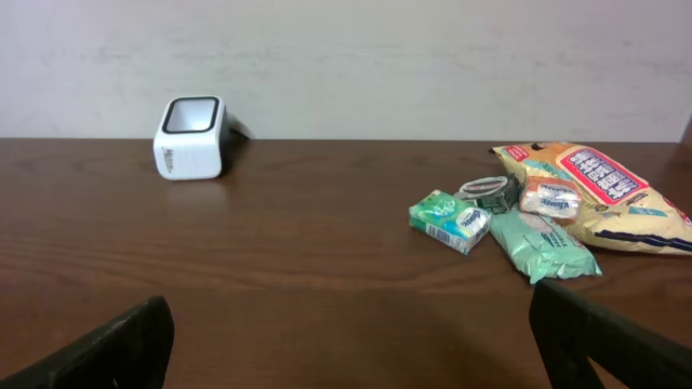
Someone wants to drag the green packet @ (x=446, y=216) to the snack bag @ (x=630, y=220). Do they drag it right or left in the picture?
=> right
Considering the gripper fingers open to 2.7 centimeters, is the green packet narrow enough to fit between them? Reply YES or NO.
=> NO
